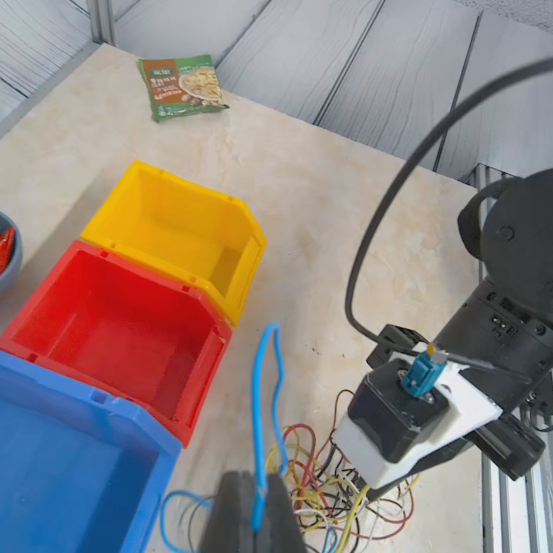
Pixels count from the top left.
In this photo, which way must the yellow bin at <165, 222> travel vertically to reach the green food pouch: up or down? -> up
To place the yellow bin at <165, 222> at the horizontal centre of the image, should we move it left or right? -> right
